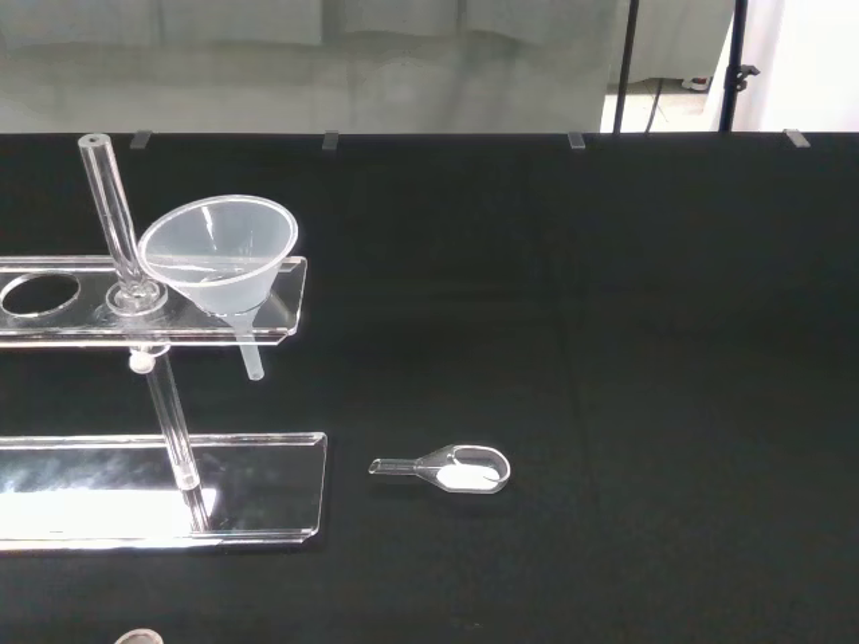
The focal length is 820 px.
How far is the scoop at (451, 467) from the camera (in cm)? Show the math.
True size ~ 10.6 cm
Opposite edges: (371, 463), (510, 471)
Size in pixels = sqrt((510 - 371)**2 + (471 - 463)**2) = 139 px
Distance = focal length * true size / size in pixels = 820 * 10.6 / 139 = 62.5 cm
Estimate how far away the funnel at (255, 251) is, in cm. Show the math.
True size ~ 7.5 cm
Opposite edges: (199, 308), (291, 216)
Size in pixels = sqrt((291 - 199)**2 + (308 - 216)**2) = 130 px
Distance = focal length * true size / size in pixels = 820 * 7.5 / 130 = 47.3 cm
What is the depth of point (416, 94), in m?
1.392
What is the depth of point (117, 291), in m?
0.490
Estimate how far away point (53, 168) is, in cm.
95.5
